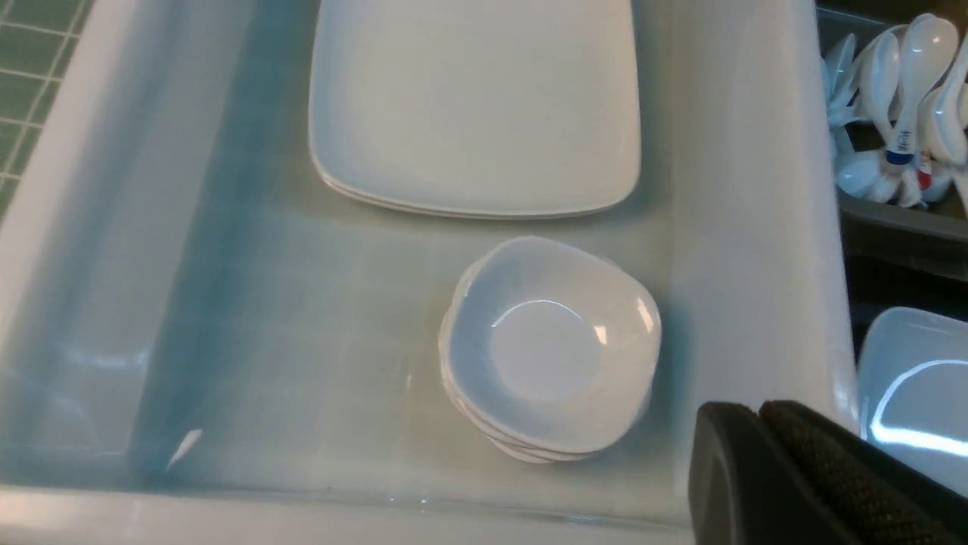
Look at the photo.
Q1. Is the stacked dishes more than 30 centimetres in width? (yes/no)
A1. no

